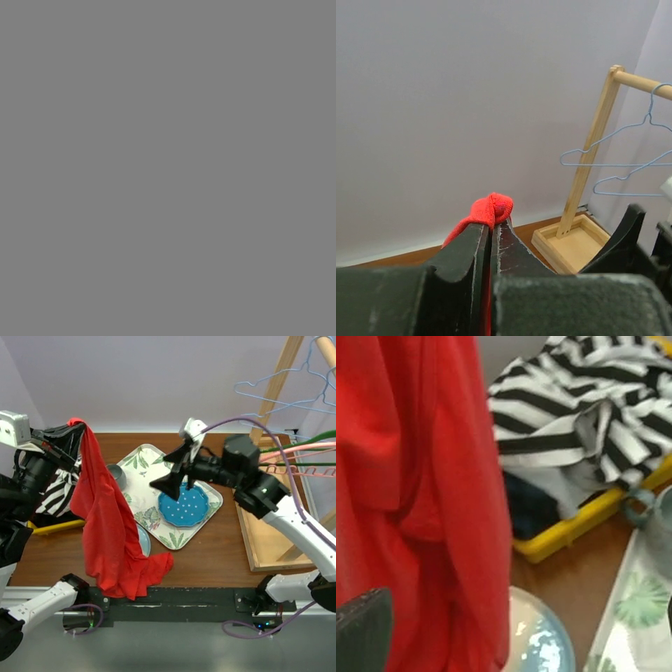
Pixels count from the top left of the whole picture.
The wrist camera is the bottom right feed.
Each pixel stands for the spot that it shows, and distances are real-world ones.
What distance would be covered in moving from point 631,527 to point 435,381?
0.423 m

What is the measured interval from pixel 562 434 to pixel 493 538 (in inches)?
11.18

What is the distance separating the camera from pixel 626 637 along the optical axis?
1.739ft

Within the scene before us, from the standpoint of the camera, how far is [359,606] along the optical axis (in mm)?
126

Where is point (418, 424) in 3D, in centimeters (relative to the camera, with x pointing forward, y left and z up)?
(26.8, 4.5, 4.1)

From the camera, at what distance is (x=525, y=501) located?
0.559m

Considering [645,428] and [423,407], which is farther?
[645,428]

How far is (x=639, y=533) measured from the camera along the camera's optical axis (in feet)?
1.967

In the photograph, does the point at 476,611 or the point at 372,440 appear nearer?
the point at 372,440

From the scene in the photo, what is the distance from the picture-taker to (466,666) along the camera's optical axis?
434mm

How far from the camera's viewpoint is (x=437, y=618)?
0.404 metres

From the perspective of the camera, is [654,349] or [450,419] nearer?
[450,419]

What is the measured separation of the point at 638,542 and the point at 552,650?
0.553ft

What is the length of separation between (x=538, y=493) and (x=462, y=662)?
21.2 cm

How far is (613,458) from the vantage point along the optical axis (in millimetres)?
547

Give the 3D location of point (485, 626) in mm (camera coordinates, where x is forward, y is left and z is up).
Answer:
(358, 13, -89)

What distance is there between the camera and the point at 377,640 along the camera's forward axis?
0.135 m

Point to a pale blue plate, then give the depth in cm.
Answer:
(531, 669), 52.2 cm
